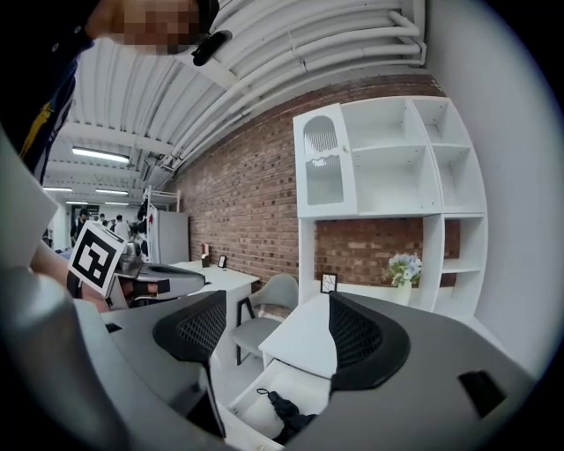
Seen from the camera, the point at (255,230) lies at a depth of 1.260 m.
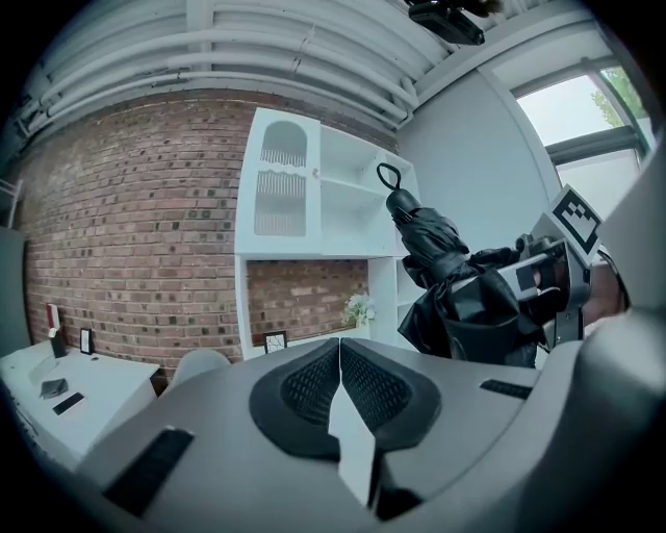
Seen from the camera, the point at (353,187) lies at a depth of 0.687 m.
